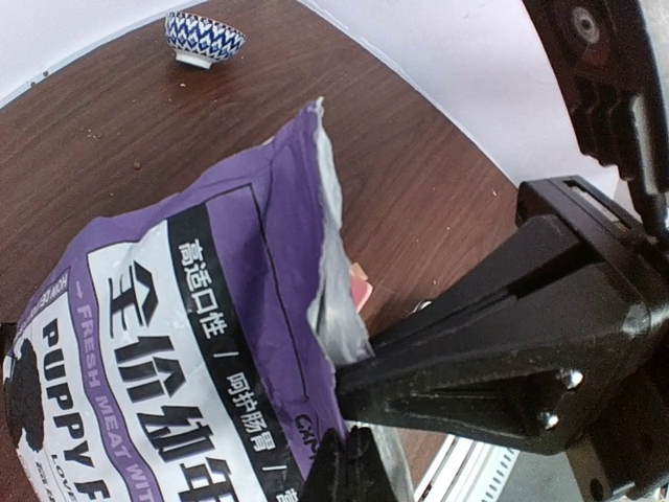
The range from the camera to point (79, 144) is 31 centimetres.
As far as I can tell, point (430, 65) is 57 centimetres from the camera.
The direct distance between point (509, 315) and point (430, 65) works out to 64 centimetres.
As the crow flies, point (546, 485) to point (79, 144) is 77 centimetres.
From the camera's viewpoint, the farther of point (508, 254) and point (590, 144) is point (508, 254).
